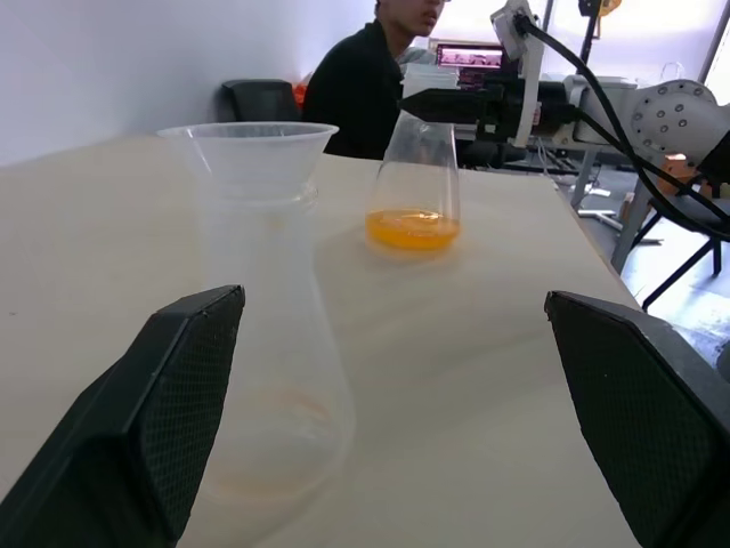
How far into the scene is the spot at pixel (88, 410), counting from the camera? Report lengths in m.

Approx. 0.057 metres

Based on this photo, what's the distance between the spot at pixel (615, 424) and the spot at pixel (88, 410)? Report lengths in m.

Approx. 0.079 metres

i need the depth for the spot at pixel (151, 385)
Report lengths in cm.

Approx. 6.0 centimetres

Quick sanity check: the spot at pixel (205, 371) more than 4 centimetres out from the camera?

Yes

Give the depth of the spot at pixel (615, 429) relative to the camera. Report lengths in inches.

Approx. 2.9 inches

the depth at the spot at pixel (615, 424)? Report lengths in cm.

Approx. 7.4 centimetres

